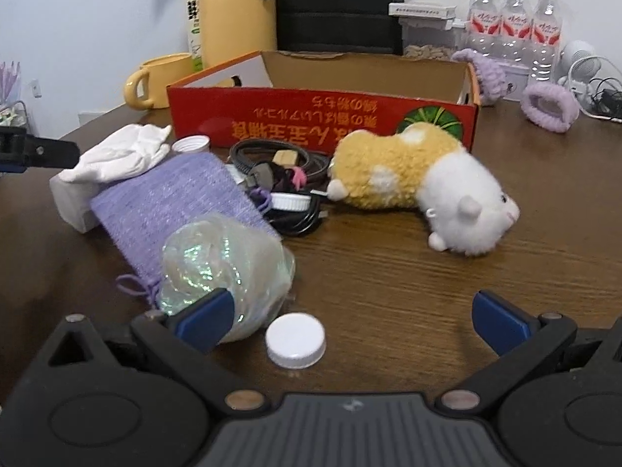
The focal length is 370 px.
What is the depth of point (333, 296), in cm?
20.3
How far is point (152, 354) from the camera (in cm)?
6.8
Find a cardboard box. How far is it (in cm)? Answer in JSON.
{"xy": [308, 101], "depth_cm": 31.9}
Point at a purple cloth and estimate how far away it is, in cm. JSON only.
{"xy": [141, 210], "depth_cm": 20.4}
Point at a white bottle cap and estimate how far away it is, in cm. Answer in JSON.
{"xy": [294, 336], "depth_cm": 16.8}
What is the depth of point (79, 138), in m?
0.436
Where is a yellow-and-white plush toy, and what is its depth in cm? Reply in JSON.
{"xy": [421, 168], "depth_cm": 24.9}
